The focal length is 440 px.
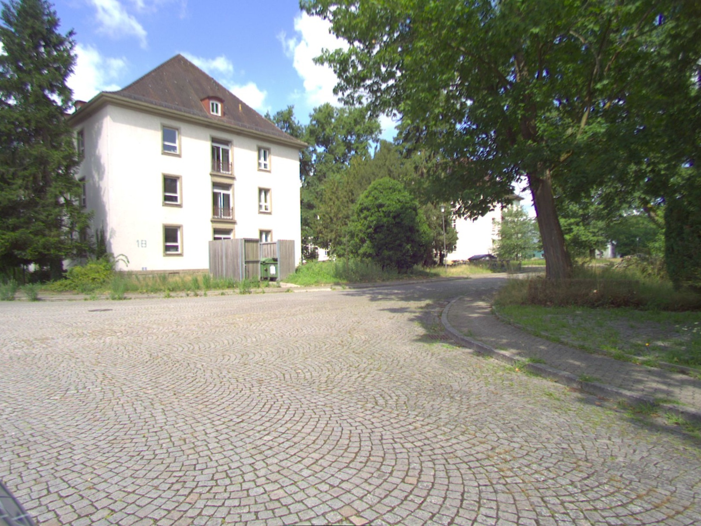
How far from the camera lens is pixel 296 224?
4000cm

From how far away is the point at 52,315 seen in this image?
13132mm

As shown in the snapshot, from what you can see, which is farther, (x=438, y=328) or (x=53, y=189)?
(x=53, y=189)

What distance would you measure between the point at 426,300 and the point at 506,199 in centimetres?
460

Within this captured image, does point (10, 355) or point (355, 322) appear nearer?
point (10, 355)

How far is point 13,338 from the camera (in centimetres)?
867

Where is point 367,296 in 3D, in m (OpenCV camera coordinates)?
(0.69, 1.35, 17.96)

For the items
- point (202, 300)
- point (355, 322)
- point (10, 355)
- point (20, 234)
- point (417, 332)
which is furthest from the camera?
point (20, 234)

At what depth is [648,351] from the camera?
6.41 m

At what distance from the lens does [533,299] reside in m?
12.4

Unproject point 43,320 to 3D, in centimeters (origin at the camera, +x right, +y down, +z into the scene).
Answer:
(-853, 154, 1178)

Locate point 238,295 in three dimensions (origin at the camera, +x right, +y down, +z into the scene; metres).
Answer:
(-5.57, 1.54, 21.38)

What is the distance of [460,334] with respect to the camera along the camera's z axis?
8717mm

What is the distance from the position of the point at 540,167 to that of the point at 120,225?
25.6 m

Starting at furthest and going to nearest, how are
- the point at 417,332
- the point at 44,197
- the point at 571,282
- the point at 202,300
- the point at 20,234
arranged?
the point at 44,197 > the point at 20,234 > the point at 202,300 > the point at 571,282 > the point at 417,332

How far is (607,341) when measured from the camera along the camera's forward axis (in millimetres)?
7285

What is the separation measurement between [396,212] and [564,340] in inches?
872

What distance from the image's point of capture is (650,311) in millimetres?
10378

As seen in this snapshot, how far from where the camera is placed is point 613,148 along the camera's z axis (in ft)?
38.3

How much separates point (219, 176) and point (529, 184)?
25375 mm

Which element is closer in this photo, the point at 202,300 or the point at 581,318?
the point at 581,318

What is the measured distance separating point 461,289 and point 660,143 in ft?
36.6

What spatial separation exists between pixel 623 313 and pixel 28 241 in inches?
1088
